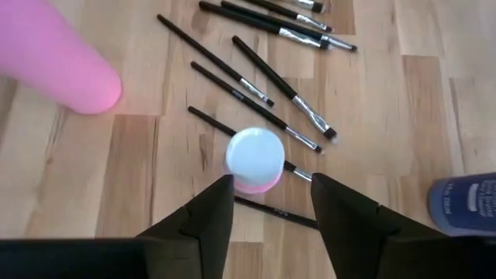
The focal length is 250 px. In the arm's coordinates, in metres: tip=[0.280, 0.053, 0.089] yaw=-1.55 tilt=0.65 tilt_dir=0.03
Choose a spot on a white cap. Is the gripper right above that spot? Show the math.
White cap: at (254, 160)
Spot straight below the gripper: (266, 197)
Offset right in the image ≈ -0.011 m
Offset up in the image ≈ 0.015 m
Image right, in the arm's axes = (cos(yaw), sin(yaw)) = (cos(-1.55), sin(-1.55)) = (0.021, -1.000)
Image up, in the arm's axes = (-sin(yaw), cos(yaw)) = (1.000, 0.021)
Move = offset right × image right + offset up × image up = -0.011 × (0.021, -1.000) + 0.015 × (1.000, 0.021) = (0.015, 0.011) m
Goal = tip + move = (0.280, 0.053) + (0.015, 0.011) = (0.295, 0.064) m
Length of the move = √(0.015² + 0.011²) = 0.019 m
Lined up (within 0.02 m)? 0.019 < 0.02, so yes
